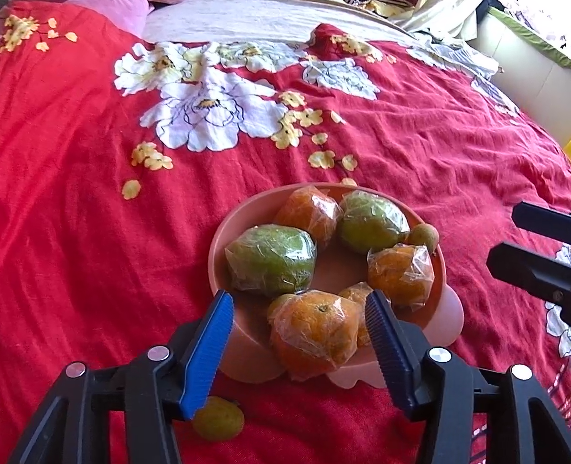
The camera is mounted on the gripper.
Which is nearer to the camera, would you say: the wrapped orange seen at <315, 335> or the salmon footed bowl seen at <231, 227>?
wrapped orange
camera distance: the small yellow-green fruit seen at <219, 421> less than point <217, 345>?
Nope.
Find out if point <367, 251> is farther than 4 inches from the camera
Yep.
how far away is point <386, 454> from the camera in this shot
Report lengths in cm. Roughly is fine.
13
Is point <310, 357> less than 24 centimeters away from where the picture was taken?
Yep.
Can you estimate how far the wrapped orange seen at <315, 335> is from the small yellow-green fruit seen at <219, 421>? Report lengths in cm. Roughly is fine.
7
